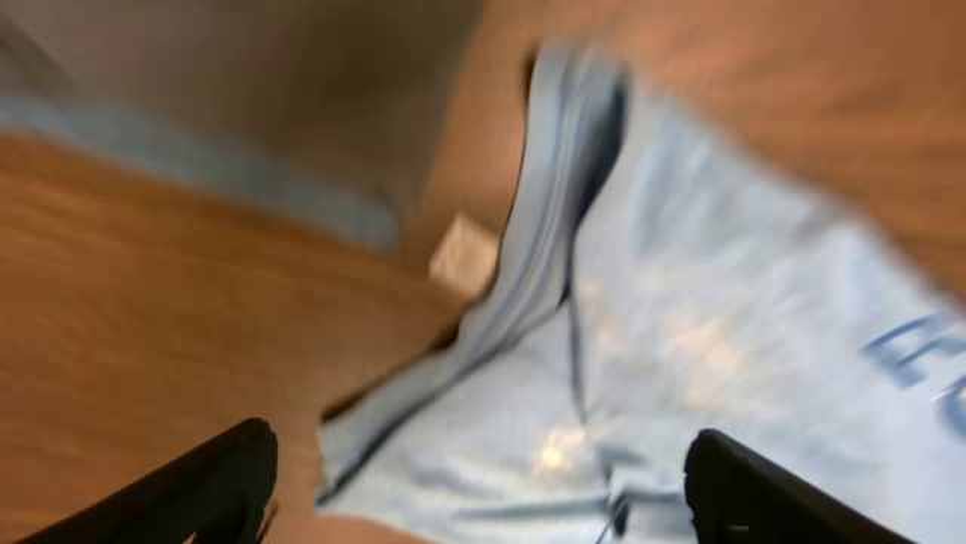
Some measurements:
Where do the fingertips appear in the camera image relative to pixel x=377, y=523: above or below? Above.
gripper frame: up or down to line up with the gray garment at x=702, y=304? Down.
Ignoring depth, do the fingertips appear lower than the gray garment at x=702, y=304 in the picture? Yes.
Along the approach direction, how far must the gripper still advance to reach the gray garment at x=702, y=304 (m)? 0.120 m.
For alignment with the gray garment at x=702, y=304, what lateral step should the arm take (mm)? Right by 98 mm.
